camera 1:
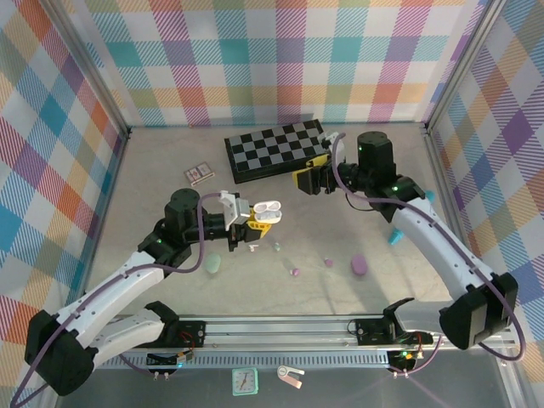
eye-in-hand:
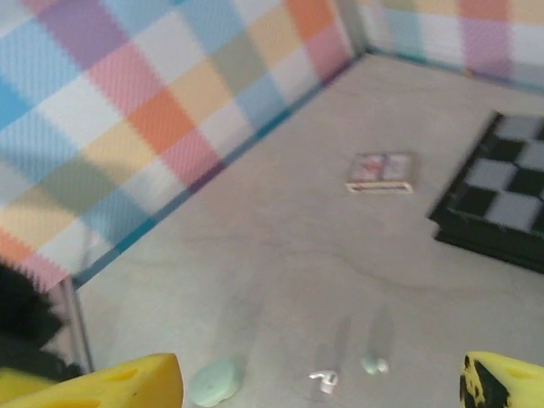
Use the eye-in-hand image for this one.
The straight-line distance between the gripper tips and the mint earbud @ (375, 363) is 12.8 inches.
